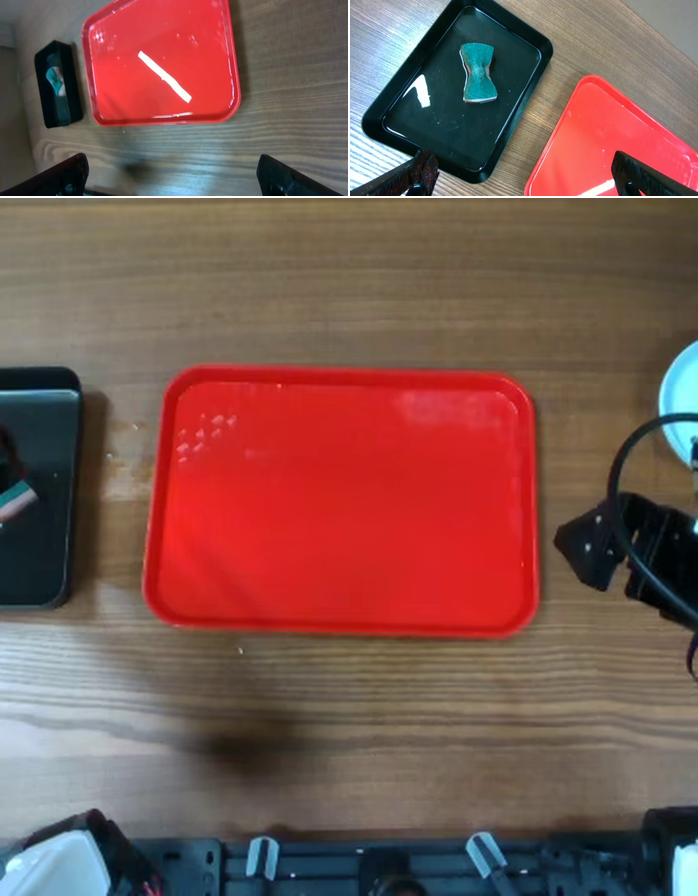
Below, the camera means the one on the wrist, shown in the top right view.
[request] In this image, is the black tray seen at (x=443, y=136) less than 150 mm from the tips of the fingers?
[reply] nope
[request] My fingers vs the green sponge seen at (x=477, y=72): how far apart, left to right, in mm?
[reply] left by 73 mm
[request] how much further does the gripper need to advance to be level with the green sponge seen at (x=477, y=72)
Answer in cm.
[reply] 19.9 cm
